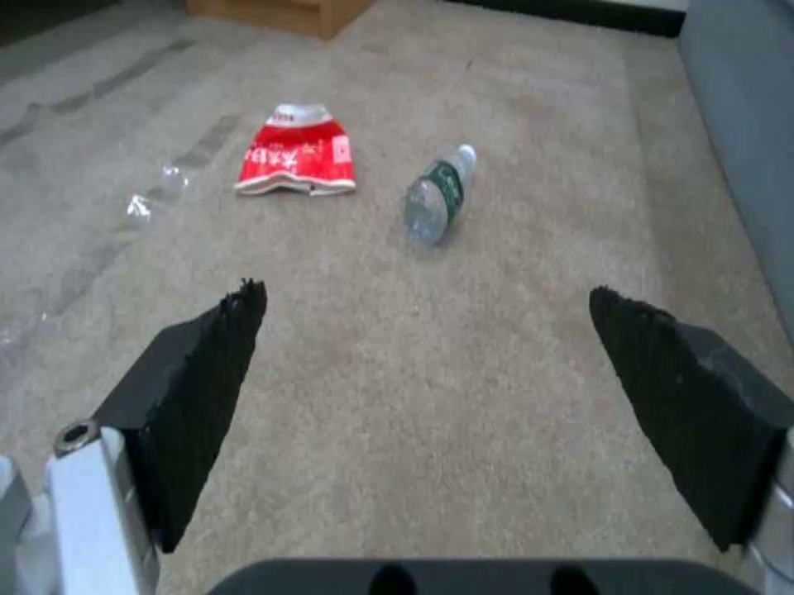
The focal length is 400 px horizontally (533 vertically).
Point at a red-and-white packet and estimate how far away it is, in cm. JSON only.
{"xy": [302, 154], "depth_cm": 56.6}
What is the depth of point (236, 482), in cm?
31.9
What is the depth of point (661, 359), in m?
0.10
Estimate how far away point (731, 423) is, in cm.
7.7
